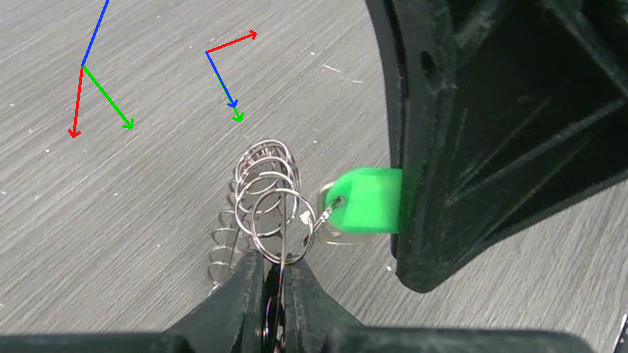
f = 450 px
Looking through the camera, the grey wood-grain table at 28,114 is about 347 millimetres away.
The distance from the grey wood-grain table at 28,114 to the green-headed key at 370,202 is 319 millimetres.
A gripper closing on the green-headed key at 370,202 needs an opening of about 23 millimetres.
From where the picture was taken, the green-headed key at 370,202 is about 132 millimetres away.
